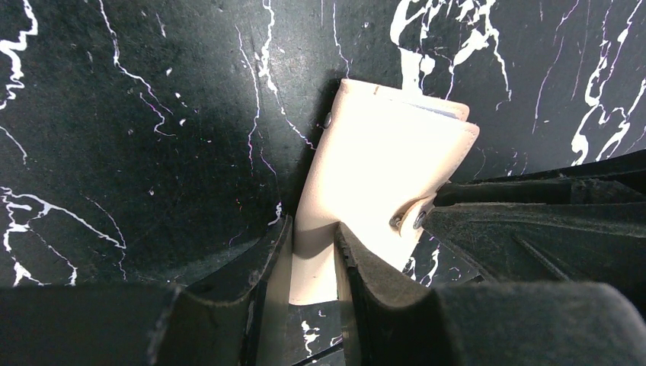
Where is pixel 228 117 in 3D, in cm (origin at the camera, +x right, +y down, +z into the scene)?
(-3.1, -2.4, 11.6)

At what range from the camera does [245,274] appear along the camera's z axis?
0.086 m

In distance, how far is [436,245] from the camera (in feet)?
0.717

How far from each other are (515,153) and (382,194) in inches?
4.22

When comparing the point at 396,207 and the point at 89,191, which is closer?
the point at 89,191

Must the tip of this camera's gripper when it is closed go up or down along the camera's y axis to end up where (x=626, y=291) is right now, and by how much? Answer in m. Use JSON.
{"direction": "down", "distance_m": 0.018}

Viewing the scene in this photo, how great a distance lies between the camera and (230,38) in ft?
0.337

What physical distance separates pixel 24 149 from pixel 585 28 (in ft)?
0.799

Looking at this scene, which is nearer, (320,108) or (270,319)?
(270,319)

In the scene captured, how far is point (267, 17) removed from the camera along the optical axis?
104 mm

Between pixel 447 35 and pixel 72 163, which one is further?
pixel 447 35

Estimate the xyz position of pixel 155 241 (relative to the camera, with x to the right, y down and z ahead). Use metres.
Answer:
(-0.064, 0.022, 0.130)

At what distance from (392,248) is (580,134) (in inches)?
6.27

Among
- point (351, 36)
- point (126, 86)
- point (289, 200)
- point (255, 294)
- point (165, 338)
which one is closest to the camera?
point (165, 338)

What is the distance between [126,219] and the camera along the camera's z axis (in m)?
0.120

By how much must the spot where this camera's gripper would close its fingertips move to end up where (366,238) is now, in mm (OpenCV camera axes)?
(26, 8, 11)

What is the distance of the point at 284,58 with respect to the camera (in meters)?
0.113

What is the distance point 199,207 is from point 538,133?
0.644 feet

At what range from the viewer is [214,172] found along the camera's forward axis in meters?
0.125

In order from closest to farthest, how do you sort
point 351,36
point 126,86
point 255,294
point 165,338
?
point 165,338
point 255,294
point 126,86
point 351,36

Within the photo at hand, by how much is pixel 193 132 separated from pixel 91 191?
0.128 feet

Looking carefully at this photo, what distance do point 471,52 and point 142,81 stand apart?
132mm

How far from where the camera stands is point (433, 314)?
0.116 ft

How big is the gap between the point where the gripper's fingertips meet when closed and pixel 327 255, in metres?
0.018

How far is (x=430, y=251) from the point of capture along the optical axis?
21.8 cm

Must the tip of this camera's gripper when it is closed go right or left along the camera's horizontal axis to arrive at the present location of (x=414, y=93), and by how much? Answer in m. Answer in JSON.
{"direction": "right", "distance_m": 0.045}

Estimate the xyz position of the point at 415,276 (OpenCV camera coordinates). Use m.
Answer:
(0.068, 0.062, 0.228)
